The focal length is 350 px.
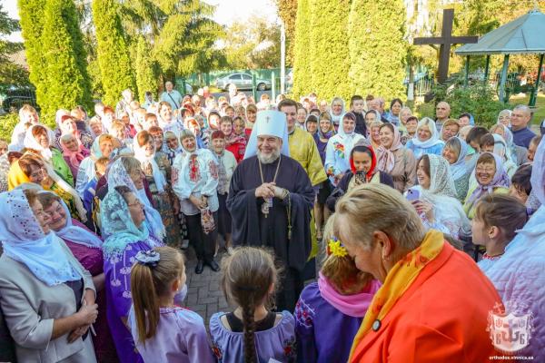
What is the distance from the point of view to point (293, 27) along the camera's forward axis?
2683 cm

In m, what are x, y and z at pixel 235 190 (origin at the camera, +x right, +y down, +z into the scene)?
(-0.40, 0.09, 3.79)

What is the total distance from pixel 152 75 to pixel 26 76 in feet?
19.2

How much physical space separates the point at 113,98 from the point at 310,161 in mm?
13120

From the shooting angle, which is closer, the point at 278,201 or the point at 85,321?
the point at 85,321

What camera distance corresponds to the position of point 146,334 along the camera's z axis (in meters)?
2.10

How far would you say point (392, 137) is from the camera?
4.97 meters

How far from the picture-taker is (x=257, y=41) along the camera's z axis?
131 ft

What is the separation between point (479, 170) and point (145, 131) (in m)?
4.40

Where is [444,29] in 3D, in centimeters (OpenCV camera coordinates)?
(531, -469, 1074)

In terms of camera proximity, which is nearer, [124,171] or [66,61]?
[124,171]

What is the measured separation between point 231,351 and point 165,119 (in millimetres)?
6766

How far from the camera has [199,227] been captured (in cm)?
520

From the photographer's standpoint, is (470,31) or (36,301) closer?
(36,301)

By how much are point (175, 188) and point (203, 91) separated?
9.43 m

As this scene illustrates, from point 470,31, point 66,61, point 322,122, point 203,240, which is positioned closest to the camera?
point 203,240

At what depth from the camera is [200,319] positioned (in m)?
2.23

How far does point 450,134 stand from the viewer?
6.03 metres

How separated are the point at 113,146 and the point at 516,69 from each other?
89.1 feet

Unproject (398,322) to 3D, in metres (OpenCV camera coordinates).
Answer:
(0.44, 0.50, 1.23)

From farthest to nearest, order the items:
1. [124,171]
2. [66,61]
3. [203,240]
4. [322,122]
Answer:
1. [66,61]
2. [322,122]
3. [203,240]
4. [124,171]

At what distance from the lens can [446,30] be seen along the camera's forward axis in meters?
10.7

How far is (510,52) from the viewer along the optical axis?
11656mm
